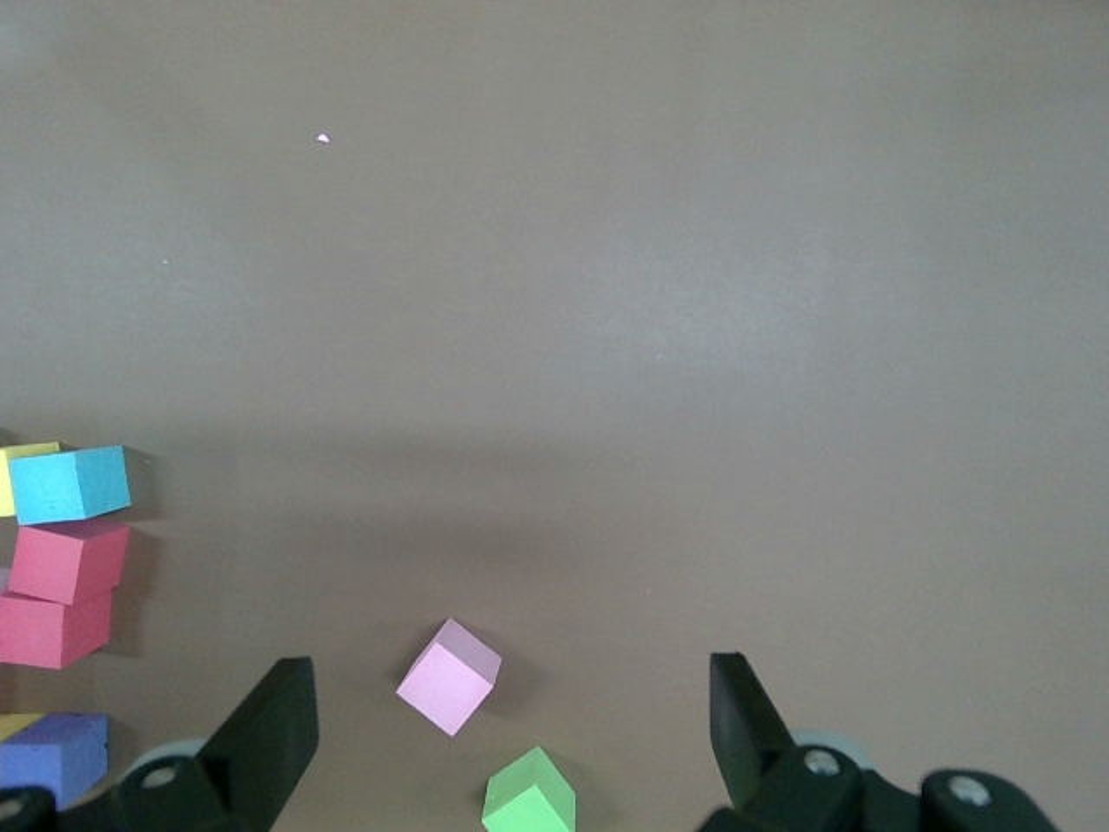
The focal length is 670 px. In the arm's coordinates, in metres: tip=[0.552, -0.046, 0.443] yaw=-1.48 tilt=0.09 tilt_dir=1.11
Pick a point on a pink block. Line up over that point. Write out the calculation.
Pink block: at (453, 675)
Spot straight below the gripper: (580, 450)
Error right in the image ≈ -0.109 m
Error up in the image ≈ -0.184 m
Image right, in the arm's axes = (cos(yaw), sin(yaw)) = (cos(-1.48), sin(-1.48)) = (0.091, -0.996)
Image up, in the arm's axes = (-sin(yaw), cos(yaw)) = (0.996, 0.091)
Move = error right × image right + error up × image up = -0.109 × (0.091, -0.996) + (-0.184) × (0.996, 0.091) = (-0.193, 0.092) m
New position = tip + move = (0.552, -0.046) + (-0.193, 0.092) = (0.359, 0.046) m
Distance to move = √((-0.193)² + 0.092²) = 0.214 m
Lined up before moving (within 0.02 m)? 0.214 ≥ 0.02, so no
